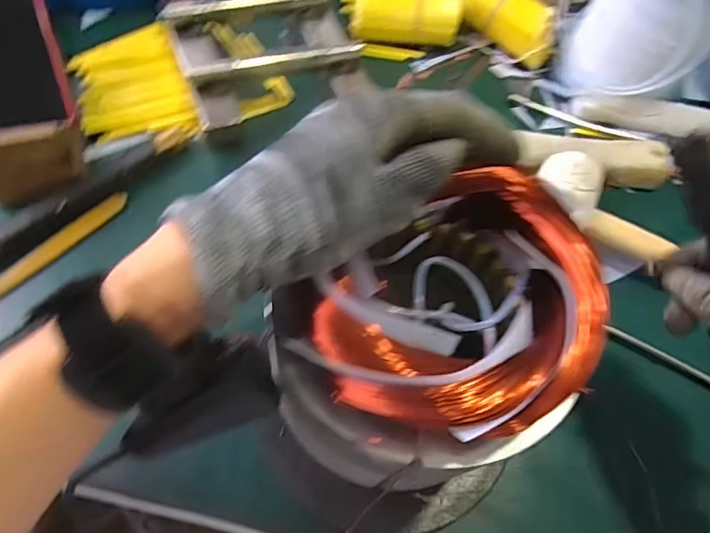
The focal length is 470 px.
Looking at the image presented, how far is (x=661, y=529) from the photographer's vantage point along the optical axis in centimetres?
33.7

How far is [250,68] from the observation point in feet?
1.543

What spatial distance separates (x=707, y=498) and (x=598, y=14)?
1.496 ft

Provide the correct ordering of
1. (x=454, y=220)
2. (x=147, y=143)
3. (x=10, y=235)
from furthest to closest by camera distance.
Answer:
(x=147, y=143)
(x=10, y=235)
(x=454, y=220)

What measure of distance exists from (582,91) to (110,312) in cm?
55.0

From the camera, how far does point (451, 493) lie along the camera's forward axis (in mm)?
319

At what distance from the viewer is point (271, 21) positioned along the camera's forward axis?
1.868 feet

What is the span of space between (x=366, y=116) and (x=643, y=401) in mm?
339

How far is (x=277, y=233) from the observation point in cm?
16.8

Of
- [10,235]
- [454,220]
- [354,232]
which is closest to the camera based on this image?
[354,232]

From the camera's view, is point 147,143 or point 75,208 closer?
point 75,208

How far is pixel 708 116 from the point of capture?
1.688ft

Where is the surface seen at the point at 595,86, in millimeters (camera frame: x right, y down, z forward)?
(252, -189, 545)

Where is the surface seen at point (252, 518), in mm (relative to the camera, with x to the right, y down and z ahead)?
(-72, 175, 308)

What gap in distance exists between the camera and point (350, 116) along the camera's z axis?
0.186 meters

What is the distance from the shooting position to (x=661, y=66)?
1.602 ft

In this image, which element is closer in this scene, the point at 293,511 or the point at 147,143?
the point at 293,511

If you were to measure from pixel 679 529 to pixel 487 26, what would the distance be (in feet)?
1.687

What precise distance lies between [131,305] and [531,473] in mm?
313

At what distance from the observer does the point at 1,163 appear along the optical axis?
1.198 ft

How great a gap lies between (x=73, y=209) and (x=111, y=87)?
0.161 meters

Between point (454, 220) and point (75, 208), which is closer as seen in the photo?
point (454, 220)

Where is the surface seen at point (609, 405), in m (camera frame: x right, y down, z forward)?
(0.200, 0.111, 0.385)
